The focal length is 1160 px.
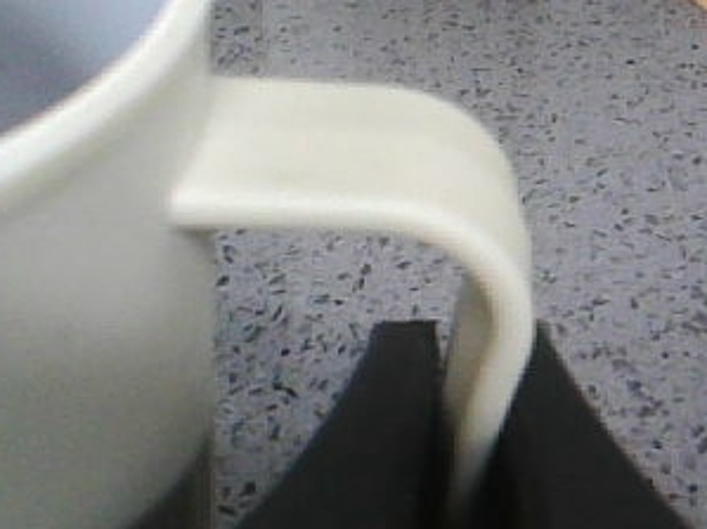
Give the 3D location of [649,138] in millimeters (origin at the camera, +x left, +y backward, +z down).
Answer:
(-62, -239, -26)

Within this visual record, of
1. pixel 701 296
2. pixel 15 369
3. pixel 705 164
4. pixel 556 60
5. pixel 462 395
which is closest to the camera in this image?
pixel 15 369

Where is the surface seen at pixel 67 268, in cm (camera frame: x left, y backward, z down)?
(1.7, -7.1, 0.0)

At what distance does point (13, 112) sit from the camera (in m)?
0.115

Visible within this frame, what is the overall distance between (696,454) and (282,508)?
113mm

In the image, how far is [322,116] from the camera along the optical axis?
87 millimetres

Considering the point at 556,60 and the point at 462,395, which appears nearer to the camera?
the point at 462,395

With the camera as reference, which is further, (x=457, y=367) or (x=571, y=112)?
(x=571, y=112)

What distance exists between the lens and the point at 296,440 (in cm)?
18.4

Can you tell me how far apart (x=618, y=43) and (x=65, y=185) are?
0.719 ft

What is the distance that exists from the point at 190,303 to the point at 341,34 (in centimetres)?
19.2

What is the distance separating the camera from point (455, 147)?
0.284 ft

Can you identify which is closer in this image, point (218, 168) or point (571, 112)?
point (218, 168)

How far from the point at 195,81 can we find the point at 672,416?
128 mm

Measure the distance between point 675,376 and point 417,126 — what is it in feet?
0.387

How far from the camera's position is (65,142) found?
0.066 metres

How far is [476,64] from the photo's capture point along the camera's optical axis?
26.0 cm

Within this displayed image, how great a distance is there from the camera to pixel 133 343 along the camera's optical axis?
3.20 inches

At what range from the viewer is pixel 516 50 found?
26.5 centimetres

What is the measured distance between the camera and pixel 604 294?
205 mm

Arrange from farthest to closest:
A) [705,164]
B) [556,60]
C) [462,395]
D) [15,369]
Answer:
[556,60], [705,164], [462,395], [15,369]

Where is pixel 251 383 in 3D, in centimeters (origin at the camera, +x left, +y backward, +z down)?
(1.6, -19.2, 1.9)

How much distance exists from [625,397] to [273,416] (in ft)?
0.184
